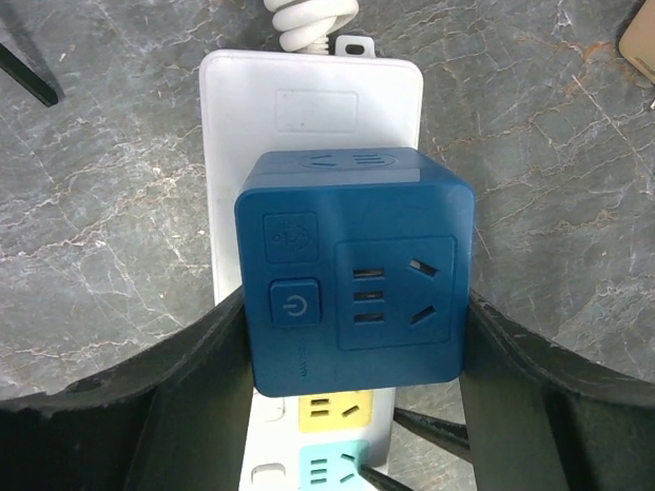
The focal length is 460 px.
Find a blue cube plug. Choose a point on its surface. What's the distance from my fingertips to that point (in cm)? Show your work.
Where the fingertips would meet: pixel (359, 296), depth ≈ 14.9 cm
Blue cube plug: pixel (355, 217), depth ≈ 11.0 cm
Forward = object depth − fingertip depth = 11.0 − 14.9 = -3.9 cm
Right of the fingertips ≈ 0.0 cm
Down from the fingertips ≈ -2.4 cm
Total distance = √(forward² + right² + down²) = √((-3.9)² + 0.0² + (-2.4)²) = 4.6 cm
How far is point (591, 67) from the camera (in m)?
0.208
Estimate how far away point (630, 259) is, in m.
0.252
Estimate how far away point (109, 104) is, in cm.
17.3
